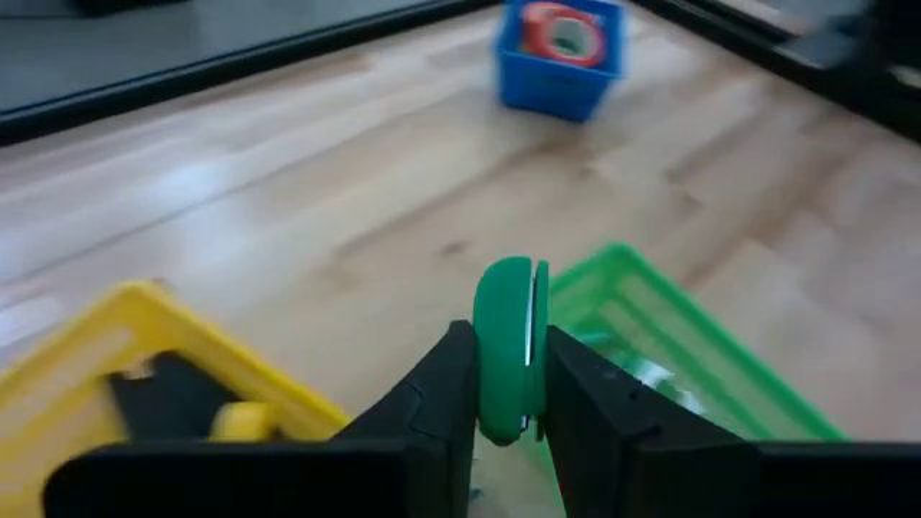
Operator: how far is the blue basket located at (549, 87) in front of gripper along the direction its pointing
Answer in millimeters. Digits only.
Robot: 380
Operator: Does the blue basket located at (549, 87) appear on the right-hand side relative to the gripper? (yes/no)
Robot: Yes.
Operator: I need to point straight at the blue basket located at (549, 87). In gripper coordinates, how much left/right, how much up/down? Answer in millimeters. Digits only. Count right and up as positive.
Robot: (69, 62)
